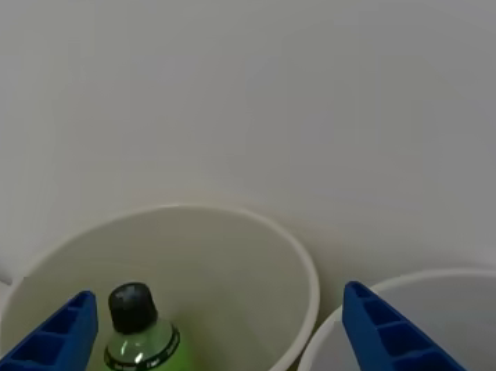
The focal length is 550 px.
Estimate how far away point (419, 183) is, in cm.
33.0
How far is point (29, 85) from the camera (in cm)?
50.3
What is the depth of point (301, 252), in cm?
36.6
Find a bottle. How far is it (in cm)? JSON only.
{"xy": [147, 367], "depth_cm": 34.7}
